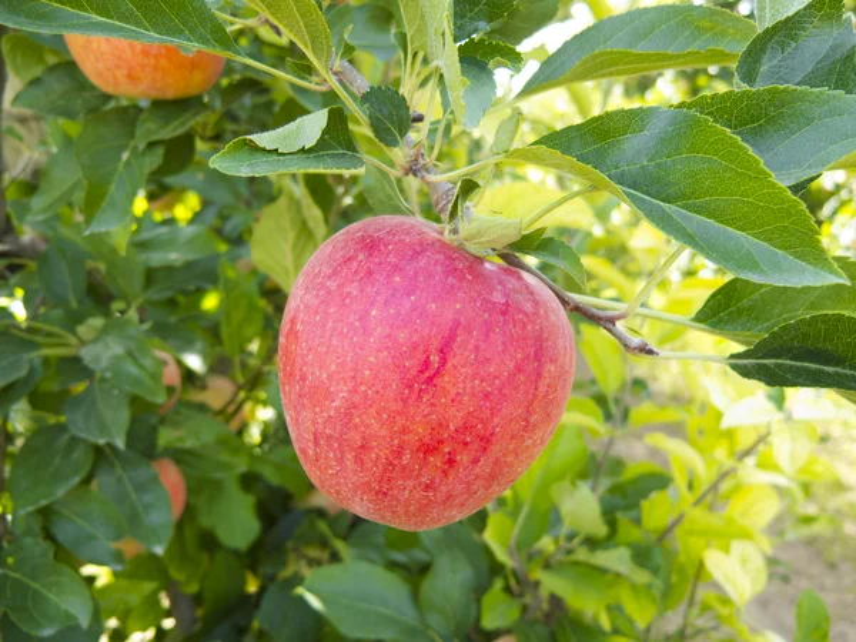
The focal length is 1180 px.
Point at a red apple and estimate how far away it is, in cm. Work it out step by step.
Position in the image: (418, 374)
Endpoints: (355, 226), (478, 508)
Size in the image = √((478 - 355)² + (508 - 226)²) = 308 px
Physical size ≈ 8.5 cm
Depth = focal length · physical size / size in the image = 1180 · 8.5 / 308 = 32.6 cm
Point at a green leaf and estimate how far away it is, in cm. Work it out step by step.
Position in the image: (694, 190)
Endpoints: (568, 127), (842, 276)
Size in the image = √((842 - 568)² + (276 - 127)²) = 312 px
Physical size ≈ 7.4 cm
Depth = focal length · physical size / size in the image = 1180 · 7.4 / 312 = 28.0 cm
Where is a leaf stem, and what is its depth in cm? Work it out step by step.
Position in the image: (464, 170)
Endpoints: (425, 180), (504, 157)
Size in the image = √((504 - 425)² + (180 - 157)²) = 82 px
Physical size ≈ 2.2 cm
Depth = focal length · physical size / size in the image = 1180 · 2.2 / 82 = 31.7 cm
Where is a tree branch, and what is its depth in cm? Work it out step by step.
Position in the image: (712, 487)
Endpoints: (656, 541), (771, 431)
Size in the image = √((771 - 656)² + (541 - 431)²) = 159 px
Physical size ≈ 8.7 cm
Depth = focal length · physical size / size in the image = 1180 · 8.7 / 159 = 64.6 cm
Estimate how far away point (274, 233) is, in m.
0.50
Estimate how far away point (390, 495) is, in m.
0.34
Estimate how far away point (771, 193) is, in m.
0.27
